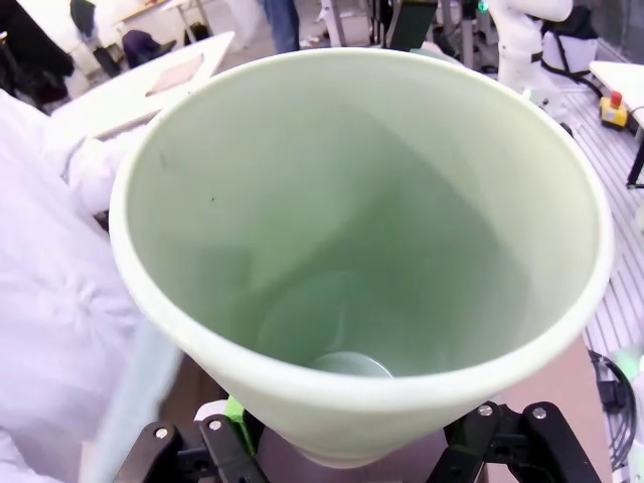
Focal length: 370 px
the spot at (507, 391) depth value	0.4 m
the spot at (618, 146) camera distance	0.7 m
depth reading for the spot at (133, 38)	2.9 m
